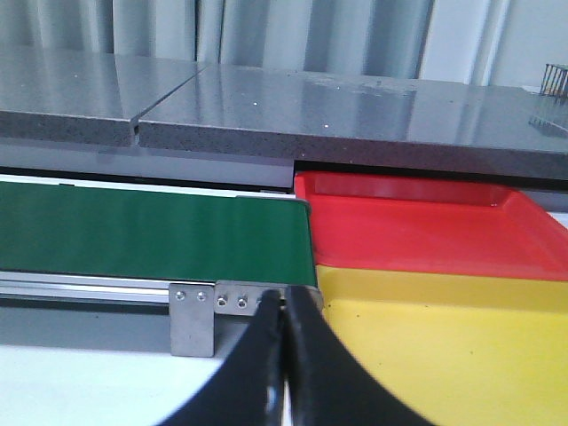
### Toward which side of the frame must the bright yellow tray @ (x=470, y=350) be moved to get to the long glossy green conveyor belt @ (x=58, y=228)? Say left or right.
left

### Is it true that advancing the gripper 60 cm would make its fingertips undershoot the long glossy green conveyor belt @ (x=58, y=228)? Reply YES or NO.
NO

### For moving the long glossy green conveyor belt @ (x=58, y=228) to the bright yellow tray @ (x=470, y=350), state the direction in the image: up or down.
down

